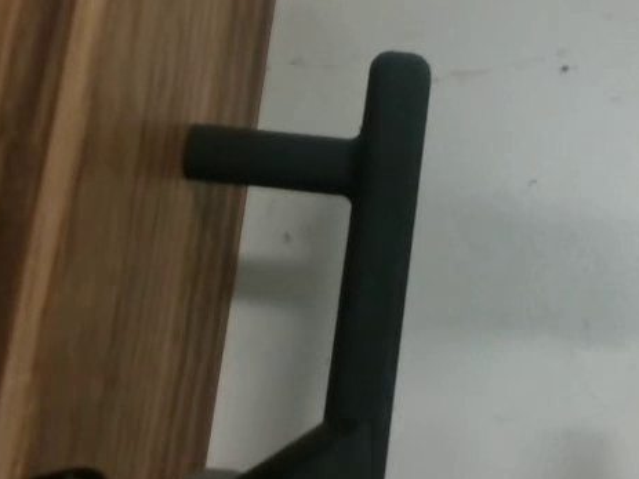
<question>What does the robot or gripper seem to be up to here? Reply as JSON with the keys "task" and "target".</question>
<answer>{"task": "apparently reaching for or pulling a handle", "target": "dark bar handle"}</answer>
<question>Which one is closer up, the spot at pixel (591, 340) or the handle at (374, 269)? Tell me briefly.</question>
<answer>That's the handle at (374, 269).</answer>
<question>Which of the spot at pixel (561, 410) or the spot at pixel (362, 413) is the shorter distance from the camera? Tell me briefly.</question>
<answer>The spot at pixel (362, 413) is closer.</answer>
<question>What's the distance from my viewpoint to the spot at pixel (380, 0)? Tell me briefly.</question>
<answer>I'd say 0.283 meters.</answer>
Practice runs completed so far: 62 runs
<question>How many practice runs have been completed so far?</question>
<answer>So far, 62 runs have been completed.</answer>
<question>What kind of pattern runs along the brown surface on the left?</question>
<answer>It has a streaky wood-grain pattern of lighter and darker brown lines running along its length.</answer>
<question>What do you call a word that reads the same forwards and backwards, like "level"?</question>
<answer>A word that reads the same in both directions is called a palindrome.</answer>
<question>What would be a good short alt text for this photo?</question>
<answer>A dark bar-shaped handle juts out beside a brown wood-look panel, with a pale, slightly marked surface behind it.</answer>
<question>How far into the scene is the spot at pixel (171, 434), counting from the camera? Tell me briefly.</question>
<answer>About 0.220 meters.</answer>
